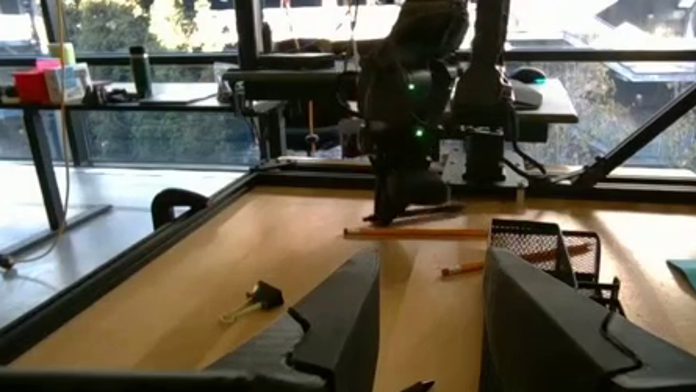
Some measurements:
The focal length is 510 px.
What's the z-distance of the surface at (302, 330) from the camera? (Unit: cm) 6.9 centimetres
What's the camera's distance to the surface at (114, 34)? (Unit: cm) 335.7 centimetres
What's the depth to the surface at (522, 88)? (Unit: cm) 103.6 centimetres
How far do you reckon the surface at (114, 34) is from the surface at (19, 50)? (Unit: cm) 74.9 centimetres
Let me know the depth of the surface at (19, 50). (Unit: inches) 140.0 inches
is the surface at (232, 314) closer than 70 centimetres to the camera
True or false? true
